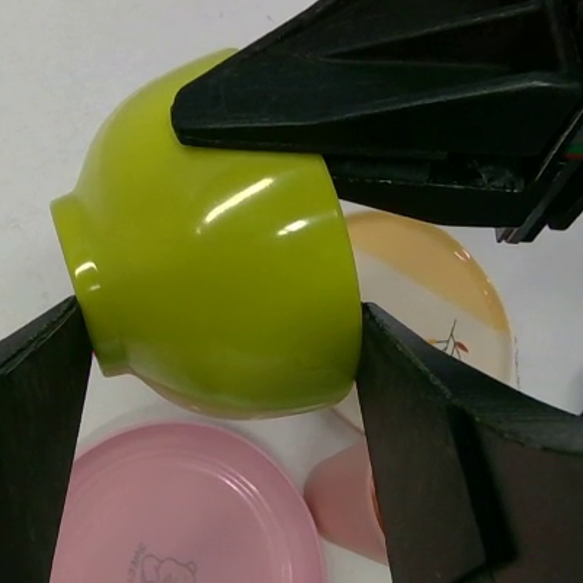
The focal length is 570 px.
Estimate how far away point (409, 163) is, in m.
0.128
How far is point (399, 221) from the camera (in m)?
0.526
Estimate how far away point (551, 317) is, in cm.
54.2
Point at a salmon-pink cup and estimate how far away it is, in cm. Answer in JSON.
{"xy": [339, 487], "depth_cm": 33.9}
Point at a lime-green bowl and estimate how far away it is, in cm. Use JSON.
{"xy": [210, 258], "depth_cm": 12.4}
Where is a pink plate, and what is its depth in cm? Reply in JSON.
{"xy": [178, 505], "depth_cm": 37.8}
